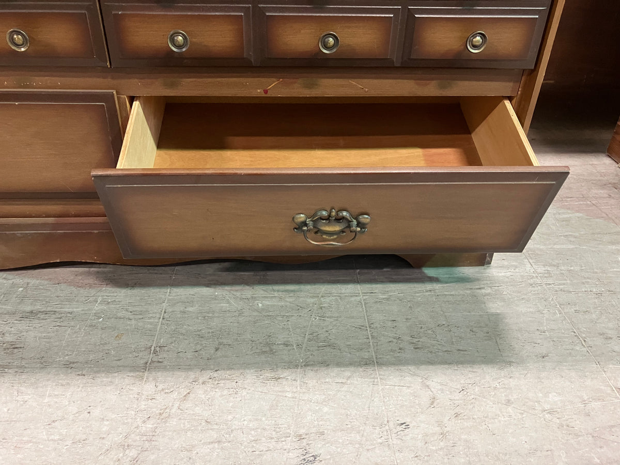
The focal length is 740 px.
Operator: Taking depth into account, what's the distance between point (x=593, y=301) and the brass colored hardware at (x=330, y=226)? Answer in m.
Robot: 0.54 metres.
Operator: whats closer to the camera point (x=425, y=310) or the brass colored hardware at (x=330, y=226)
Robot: The brass colored hardware at (x=330, y=226).
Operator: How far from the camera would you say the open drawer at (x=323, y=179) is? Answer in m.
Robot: 1.02 metres.
